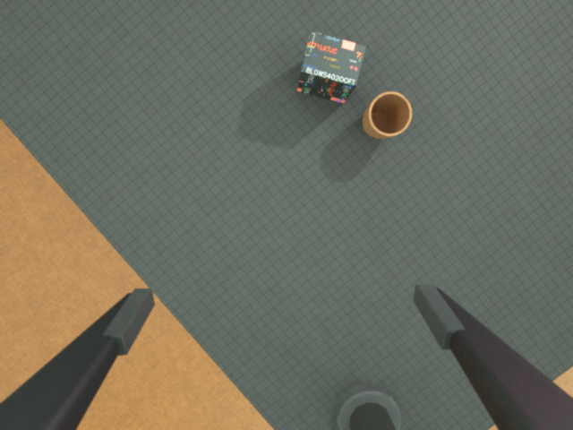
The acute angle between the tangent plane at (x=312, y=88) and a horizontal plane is 90°.
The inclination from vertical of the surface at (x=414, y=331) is 90°.
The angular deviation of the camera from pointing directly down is 5°.
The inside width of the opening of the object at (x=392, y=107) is 5 centimetres.
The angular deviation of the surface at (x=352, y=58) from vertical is 90°.
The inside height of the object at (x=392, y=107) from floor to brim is 6 centimetres.
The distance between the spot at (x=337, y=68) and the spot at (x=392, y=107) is 10 centimetres.
